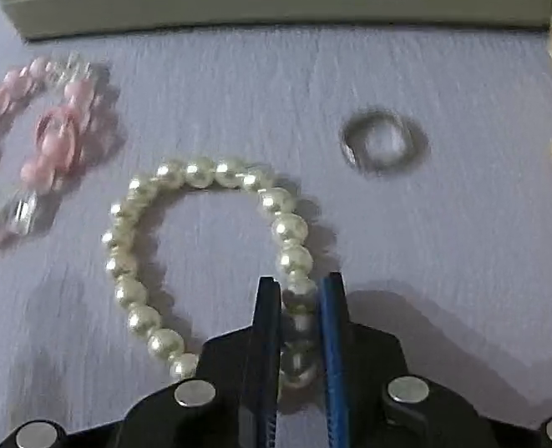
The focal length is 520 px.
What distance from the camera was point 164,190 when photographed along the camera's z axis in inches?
6.24

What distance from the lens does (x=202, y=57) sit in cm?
18.5

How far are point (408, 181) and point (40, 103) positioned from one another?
5.81 inches

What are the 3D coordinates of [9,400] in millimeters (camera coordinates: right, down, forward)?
(-79, 54, 133)

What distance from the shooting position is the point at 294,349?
121mm

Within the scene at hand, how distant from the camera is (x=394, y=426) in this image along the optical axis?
75mm

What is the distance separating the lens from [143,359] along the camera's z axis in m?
0.13

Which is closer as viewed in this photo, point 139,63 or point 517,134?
point 517,134

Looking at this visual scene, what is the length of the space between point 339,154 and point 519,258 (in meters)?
0.06

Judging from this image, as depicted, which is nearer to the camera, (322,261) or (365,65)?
(322,261)

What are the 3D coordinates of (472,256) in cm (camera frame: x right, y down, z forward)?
(5.2, 0.9, 13.0)

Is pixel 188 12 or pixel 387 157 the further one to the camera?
pixel 188 12

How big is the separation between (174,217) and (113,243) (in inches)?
0.80

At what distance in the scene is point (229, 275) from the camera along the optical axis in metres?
0.14

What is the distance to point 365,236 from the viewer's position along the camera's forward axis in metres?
0.14

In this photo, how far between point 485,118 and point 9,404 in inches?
6.69

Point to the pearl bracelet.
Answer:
(135, 281)

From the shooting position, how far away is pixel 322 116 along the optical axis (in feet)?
0.53
